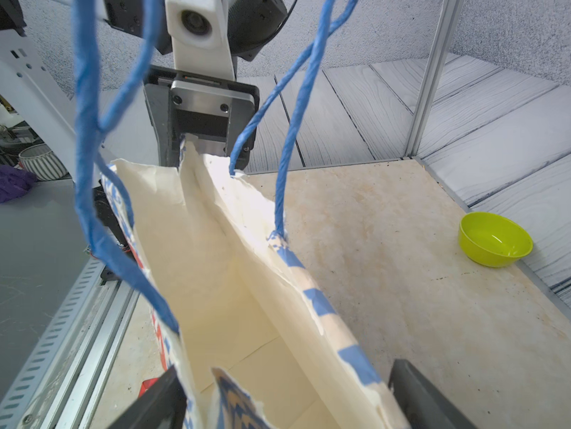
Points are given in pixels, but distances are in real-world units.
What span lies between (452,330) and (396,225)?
0.716ft

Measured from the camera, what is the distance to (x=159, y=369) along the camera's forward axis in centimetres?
33.7

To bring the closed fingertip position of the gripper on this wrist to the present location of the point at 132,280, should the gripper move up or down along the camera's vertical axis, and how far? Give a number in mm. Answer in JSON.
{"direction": "up", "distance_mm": 40}

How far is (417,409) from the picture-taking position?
70 millimetres

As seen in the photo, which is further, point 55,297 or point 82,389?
point 55,297

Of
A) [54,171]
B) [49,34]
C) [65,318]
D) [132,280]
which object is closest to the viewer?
[132,280]

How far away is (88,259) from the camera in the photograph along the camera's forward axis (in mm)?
495

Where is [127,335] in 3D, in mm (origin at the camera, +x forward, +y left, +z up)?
(378, 250, -179)

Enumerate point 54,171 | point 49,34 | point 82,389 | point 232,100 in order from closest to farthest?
point 232,100 < point 82,389 < point 49,34 < point 54,171

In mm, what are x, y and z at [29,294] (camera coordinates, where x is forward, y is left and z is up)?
(440, 464, -136)

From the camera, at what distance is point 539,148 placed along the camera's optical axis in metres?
0.421

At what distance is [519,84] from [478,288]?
0.368 metres

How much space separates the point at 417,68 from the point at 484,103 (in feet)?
0.641

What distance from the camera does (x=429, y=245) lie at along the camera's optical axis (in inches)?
18.30

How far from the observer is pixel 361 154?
747 millimetres

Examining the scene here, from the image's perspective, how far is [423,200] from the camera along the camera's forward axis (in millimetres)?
571

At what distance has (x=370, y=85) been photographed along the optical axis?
0.652m

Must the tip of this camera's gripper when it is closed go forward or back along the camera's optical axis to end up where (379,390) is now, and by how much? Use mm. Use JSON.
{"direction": "back", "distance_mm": 35}

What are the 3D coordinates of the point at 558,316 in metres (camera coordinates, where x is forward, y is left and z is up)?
(0.345, -0.418, -0.145)

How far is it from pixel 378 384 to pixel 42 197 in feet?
2.966

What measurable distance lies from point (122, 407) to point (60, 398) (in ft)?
0.299

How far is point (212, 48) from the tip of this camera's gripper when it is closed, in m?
0.204

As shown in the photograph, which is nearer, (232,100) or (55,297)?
(232,100)

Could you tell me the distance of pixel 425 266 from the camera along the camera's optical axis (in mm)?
429

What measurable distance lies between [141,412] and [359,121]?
2.440ft

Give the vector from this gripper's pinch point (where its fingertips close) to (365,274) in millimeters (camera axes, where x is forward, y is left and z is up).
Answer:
(335, -143, -46)

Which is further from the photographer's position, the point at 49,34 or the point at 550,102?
the point at 49,34
